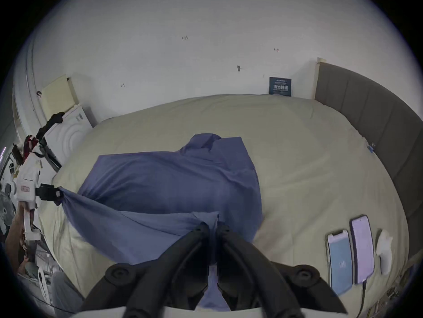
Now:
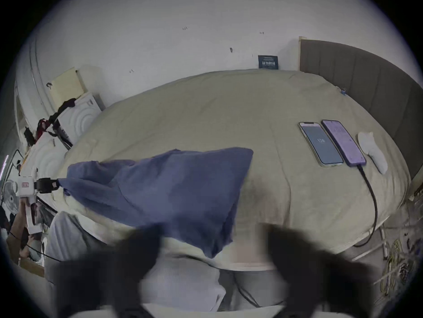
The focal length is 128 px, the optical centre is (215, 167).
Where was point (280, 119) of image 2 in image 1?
[306, 232]
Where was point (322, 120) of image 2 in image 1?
[351, 221]
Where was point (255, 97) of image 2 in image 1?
[276, 173]
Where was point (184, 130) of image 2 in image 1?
hidden
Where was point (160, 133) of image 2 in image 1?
hidden
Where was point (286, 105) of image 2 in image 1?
[317, 194]
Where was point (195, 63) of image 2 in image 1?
[196, 82]
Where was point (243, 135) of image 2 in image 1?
hidden
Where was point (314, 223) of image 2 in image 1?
out of view
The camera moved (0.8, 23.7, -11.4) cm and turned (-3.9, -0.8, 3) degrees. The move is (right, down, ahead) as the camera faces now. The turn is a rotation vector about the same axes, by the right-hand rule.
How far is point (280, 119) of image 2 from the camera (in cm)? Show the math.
In image 1: (306, 232)
Lens distortion: too large to triangulate
Depth by eye ≈ 30.8 cm
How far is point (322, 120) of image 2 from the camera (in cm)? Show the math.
In image 1: (351, 221)
Lens distortion: too large to triangulate
Depth by eye ≈ 27.5 cm
